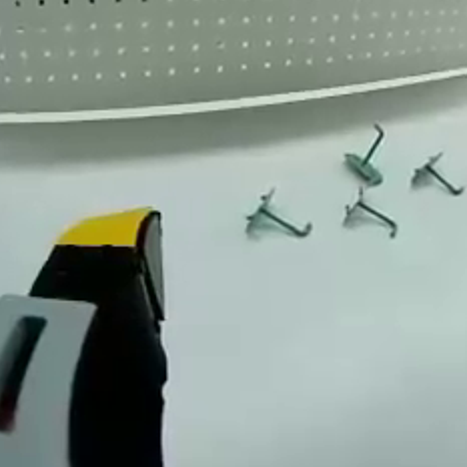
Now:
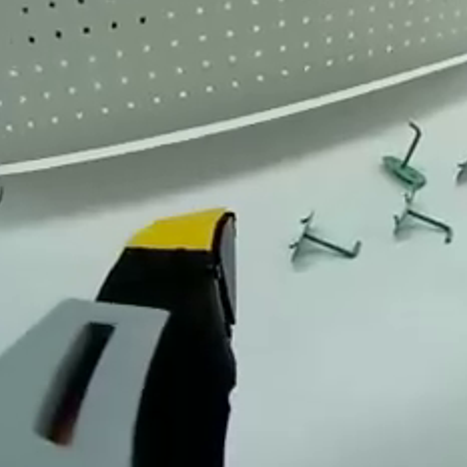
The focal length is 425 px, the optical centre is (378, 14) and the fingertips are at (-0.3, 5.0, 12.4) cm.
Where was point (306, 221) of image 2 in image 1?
[266, 198]
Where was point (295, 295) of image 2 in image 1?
[248, 264]
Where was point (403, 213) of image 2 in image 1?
[355, 205]
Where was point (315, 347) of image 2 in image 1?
[256, 311]
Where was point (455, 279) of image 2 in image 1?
[399, 270]
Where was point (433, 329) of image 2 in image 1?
[368, 311]
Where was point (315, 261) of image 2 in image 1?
[267, 236]
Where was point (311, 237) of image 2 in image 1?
[267, 213]
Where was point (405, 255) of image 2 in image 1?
[353, 242]
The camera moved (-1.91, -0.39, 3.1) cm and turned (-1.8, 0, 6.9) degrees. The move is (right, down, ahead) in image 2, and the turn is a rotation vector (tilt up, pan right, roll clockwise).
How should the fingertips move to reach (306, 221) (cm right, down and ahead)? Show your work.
Same point in image 1: (266, 198)
Lens distortion: large, but it mostly cancels out here
Without the rotation = (266, 198) rotated by (1.8, 0, -6.9) degrees = (289, 194)
Disparity in y = 194 - 221 = -27 px
Pixels from centre = 194 - 14 = 180 px
Depth = (focal length * move down - pixels from centre * move ahead) / disparity = (425 * (-0.39) - 180 * 3.1) / (-27) = (-165.75 - 558) / (-27) = -723.75 / (-27) = 26.8 cm
Right of the camera: about -5.0 cm
Down from the camera: about 14.4 cm
From the fingertips = (right, down, depth) - fingertips = (-5.0, 14.4, 26.8) - (-0.3, 5.0, 12.4) = (-4.7, 9.4, 14.4) cm
Between the fingers? no
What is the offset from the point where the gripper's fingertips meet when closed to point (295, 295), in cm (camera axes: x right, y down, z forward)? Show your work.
Same point in image 1: (248, 264)
Lens distortion: too large to triangulate
Depth: about 22.7 cm
Right of the camera: about -5.4 cm
Down from the camera: about 18.2 cm
From the fingertips = (right, down, depth) - fingertips = (-5.4, 18.2, 22.7) - (-0.3, 5.0, 12.4) = (-5.1, 13.2, 10.3) cm
Between the fingers? no
